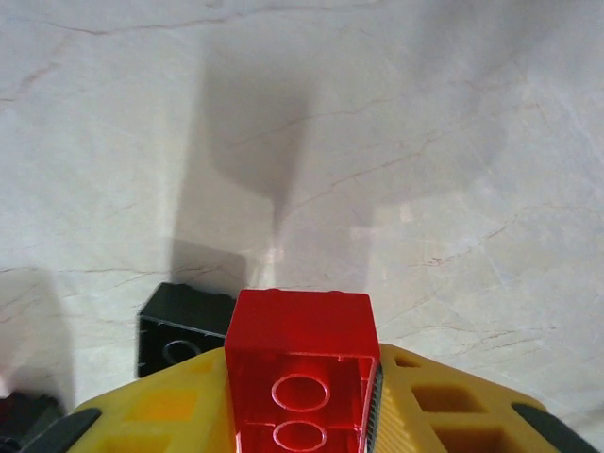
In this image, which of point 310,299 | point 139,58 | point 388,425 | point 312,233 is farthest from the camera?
point 312,233

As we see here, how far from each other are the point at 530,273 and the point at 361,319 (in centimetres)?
8.1

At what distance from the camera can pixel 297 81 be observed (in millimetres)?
108

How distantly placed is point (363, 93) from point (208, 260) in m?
0.079

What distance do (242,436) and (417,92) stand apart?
0.102m

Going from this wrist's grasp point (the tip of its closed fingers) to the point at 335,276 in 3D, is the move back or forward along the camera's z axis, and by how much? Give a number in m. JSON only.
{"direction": "forward", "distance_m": 0.043}

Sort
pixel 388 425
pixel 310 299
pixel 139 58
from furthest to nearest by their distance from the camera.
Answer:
1. pixel 139 58
2. pixel 310 299
3. pixel 388 425

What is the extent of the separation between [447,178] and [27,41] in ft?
0.440

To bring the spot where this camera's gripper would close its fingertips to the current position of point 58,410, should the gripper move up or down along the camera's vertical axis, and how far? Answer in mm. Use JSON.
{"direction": "down", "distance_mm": 55}

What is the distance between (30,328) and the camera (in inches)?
6.41

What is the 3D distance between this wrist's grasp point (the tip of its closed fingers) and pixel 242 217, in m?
0.057

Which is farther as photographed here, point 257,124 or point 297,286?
point 297,286

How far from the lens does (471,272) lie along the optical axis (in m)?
0.130

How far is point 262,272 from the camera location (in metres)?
0.138

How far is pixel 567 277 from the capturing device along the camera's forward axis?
0.419 feet

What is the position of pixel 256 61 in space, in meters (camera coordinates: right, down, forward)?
(-0.012, -0.048, 0.107)

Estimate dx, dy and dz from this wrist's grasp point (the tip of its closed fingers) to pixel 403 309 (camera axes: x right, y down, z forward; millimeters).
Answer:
(39, -4, 47)

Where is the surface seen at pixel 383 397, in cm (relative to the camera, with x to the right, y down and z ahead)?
(1.6, 3.2, 6.9)

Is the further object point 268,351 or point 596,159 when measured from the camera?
point 596,159

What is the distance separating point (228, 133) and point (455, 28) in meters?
0.070

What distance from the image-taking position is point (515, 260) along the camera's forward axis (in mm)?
127

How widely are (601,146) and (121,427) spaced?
0.139 m

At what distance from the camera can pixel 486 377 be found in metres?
0.151

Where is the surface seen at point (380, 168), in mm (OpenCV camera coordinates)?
(26, -19, 117)

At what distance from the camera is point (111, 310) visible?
0.504 ft

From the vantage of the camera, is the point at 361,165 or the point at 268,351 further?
the point at 361,165

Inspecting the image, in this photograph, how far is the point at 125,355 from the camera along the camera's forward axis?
16.5 centimetres
